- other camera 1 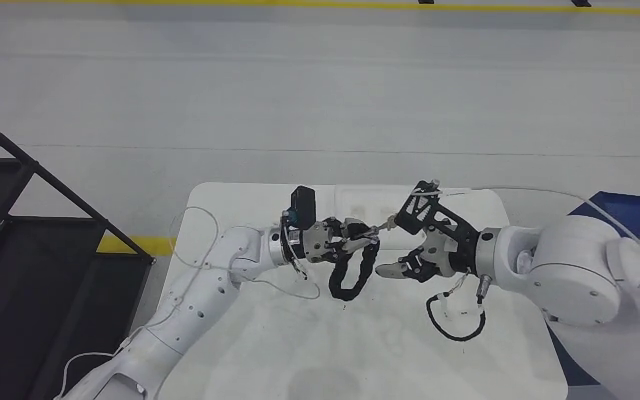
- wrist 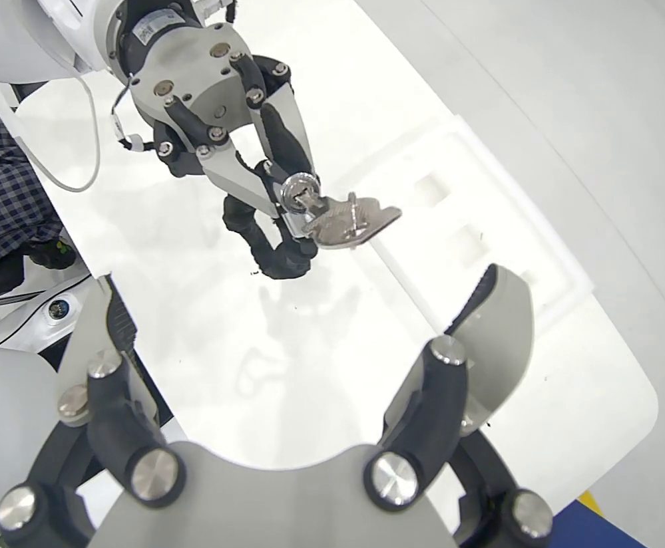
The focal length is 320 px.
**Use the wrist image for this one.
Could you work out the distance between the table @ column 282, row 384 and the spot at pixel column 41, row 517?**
About 418 mm.

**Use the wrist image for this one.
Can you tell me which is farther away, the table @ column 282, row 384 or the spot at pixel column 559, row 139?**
The spot at pixel column 559, row 139.

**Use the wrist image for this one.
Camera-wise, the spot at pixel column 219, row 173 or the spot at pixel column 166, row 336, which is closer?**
The spot at pixel column 219, row 173.

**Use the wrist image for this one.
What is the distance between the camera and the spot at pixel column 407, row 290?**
About 471 mm.

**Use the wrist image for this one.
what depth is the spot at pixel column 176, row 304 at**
About 447 mm.

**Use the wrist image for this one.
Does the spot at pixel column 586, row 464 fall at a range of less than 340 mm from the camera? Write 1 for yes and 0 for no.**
0

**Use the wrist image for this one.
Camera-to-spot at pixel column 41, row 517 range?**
About 54 mm.

